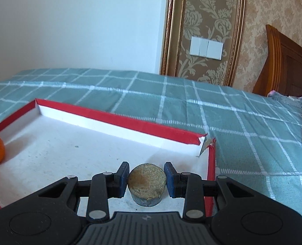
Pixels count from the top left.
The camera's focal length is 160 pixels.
Distance from the spot at pixel (109, 52) to the spot at pixel (190, 187)? Answer in centimeters.
Roughly 77.7 cm in a straight line.
Of the spot at pixel (109, 52) and the spot at pixel (151, 93), which has the smaller depth?
The spot at pixel (151, 93).
The spot at pixel (131, 124) farther than the spot at pixel (190, 187) by? Answer in centimeters.
15.2 cm, approximately.
